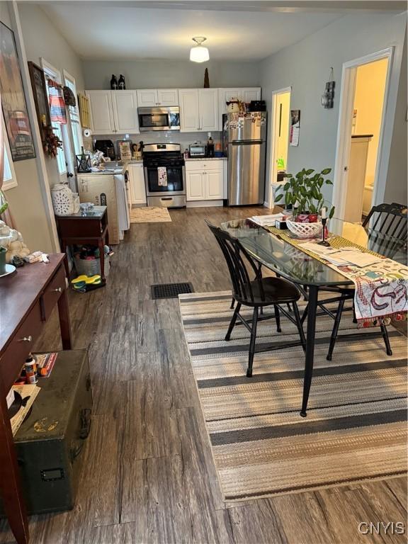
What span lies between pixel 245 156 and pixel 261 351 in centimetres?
551

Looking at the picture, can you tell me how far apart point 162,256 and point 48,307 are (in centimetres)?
286

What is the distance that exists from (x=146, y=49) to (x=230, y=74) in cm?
209

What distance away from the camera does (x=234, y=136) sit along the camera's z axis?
22.7 ft

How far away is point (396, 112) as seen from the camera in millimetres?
3521

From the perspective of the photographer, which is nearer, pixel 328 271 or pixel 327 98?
pixel 328 271

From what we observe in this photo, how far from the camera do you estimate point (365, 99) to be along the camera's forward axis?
5.69 metres

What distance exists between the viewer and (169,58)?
22.1 feet

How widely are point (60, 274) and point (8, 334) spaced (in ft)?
2.60

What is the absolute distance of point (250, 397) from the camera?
6.80 ft

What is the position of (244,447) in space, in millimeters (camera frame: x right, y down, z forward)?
(192, 827, 1754)

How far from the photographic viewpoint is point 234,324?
2701 millimetres

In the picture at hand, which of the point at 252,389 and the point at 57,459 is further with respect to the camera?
the point at 252,389

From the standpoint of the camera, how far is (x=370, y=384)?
7.07 feet

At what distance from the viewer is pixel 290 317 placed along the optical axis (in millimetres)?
2357

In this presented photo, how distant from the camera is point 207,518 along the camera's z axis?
144 cm

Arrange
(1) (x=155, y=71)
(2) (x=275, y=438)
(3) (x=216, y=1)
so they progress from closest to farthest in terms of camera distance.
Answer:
1. (2) (x=275, y=438)
2. (3) (x=216, y=1)
3. (1) (x=155, y=71)

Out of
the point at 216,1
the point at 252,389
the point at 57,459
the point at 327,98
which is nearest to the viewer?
the point at 57,459

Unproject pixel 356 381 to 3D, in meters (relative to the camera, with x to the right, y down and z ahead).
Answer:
(0.90, 0.64, 2.19)

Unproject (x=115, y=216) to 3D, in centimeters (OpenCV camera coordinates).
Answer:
(-116, -73, 488)

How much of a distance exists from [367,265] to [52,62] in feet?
13.4

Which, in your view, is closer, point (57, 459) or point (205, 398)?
point (57, 459)

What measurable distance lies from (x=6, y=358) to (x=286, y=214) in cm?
218
